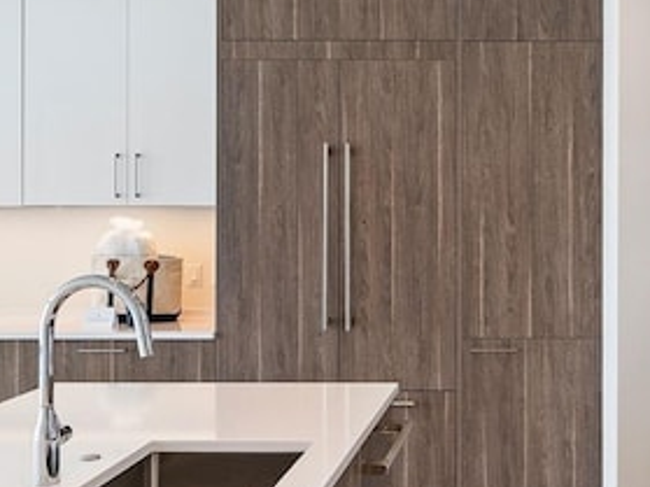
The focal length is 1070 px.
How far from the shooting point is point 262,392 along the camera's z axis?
10.4 feet

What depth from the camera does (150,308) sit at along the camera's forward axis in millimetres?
5033

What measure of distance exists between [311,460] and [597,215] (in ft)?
8.75

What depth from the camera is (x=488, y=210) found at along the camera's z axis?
465 centimetres

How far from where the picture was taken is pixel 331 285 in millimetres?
4732

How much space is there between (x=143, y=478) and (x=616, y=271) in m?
2.12

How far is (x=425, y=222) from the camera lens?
469cm

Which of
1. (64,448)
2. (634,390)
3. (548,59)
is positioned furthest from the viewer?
(548,59)

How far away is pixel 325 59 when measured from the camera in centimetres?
473

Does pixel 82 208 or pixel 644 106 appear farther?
pixel 82 208

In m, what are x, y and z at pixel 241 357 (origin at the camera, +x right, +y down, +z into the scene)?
(-0.36, 0.50, 4.77)

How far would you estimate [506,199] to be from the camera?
4.64 meters

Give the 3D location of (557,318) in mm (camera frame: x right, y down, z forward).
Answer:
(1021, 328, 4616)

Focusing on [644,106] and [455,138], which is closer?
[644,106]

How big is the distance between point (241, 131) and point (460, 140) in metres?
0.97

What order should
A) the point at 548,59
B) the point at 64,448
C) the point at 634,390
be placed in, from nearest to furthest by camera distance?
the point at 64,448
the point at 634,390
the point at 548,59

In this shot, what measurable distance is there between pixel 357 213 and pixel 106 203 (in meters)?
1.16

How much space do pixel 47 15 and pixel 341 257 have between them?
1736 mm

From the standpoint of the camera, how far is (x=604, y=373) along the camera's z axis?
4446mm

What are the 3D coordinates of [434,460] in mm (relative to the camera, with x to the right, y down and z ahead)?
(484, 955, 4702)

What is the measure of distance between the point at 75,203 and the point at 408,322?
5.31ft

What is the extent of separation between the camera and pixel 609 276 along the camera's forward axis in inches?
168

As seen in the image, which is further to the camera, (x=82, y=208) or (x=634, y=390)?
(x=82, y=208)
